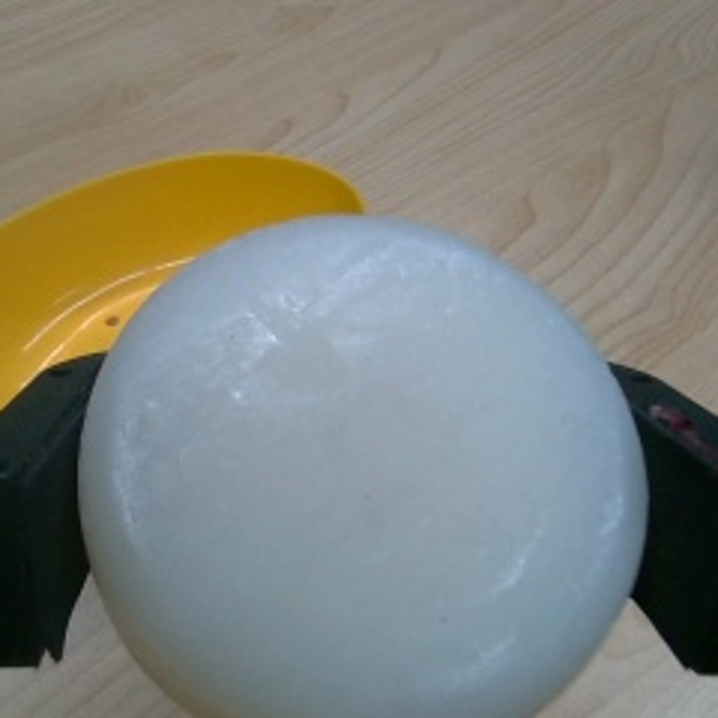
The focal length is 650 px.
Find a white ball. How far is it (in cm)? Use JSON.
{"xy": [366, 471], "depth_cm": 6.9}
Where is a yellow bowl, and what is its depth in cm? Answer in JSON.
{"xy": [31, 300], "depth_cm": 18.5}
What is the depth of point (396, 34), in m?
0.33
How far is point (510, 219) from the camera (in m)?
0.26
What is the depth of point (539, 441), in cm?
7.1
